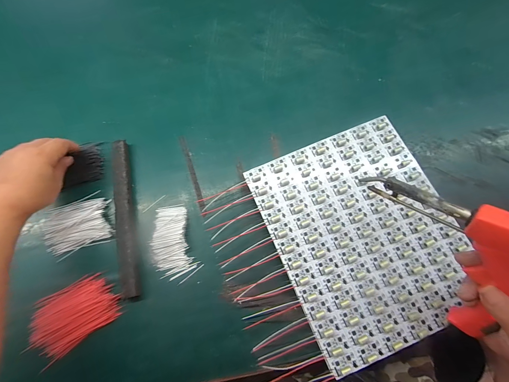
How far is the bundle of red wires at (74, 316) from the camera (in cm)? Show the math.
Opposite edges: (26, 350), (112, 289)
Physical size ≈ 13.9 cm
Apparent size = √((112 − 26)² + (350 − 289)²) = 105 px
Focal length ≈ 250 px
Distance = focal length × physical size ÷ apparent size = 250 × 13.9 ÷ 105 = 33.1 cm
